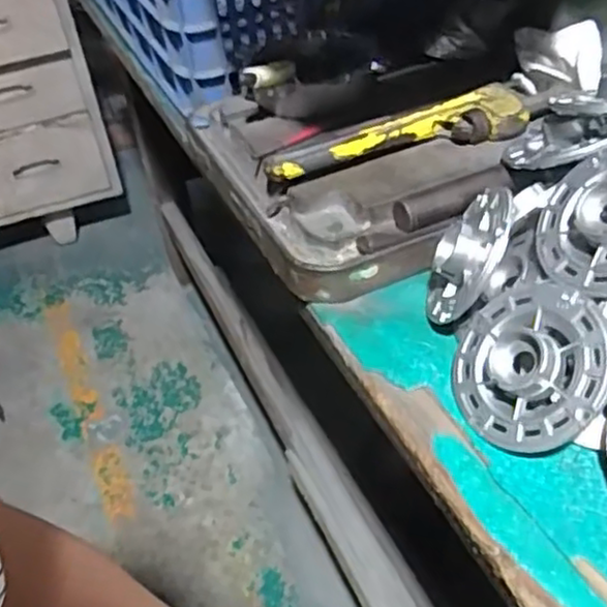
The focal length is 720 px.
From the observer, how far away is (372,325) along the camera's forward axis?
1.874 feet

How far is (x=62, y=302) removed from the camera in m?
1.730

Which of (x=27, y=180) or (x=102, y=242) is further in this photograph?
(x=102, y=242)

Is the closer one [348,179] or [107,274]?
[348,179]

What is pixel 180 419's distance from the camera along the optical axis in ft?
4.642

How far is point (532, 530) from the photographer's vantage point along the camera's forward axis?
1.437ft

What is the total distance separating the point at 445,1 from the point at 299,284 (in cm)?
40.6

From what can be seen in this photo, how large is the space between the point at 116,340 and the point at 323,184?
1.080 meters

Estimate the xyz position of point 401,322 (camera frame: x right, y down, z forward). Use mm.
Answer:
(78, 15, 573)

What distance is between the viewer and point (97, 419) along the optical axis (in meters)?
1.427

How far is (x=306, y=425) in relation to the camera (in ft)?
3.659

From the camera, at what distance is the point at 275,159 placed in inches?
24.51

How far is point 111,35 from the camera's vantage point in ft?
3.639

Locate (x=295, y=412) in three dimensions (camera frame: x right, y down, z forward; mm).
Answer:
(-14, 171, 1128)

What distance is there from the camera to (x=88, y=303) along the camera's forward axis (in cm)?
171.7

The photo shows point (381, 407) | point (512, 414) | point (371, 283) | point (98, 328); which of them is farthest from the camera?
point (98, 328)

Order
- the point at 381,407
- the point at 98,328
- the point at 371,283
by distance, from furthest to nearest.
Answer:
the point at 98,328 → the point at 371,283 → the point at 381,407

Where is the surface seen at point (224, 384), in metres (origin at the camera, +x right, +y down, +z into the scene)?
(-0.163, 0.166, 1.471)

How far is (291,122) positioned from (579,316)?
0.366 metres

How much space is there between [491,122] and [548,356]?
0.853 ft

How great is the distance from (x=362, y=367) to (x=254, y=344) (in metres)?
0.684

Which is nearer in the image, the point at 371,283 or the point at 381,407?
the point at 381,407

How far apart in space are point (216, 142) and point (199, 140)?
0.019m
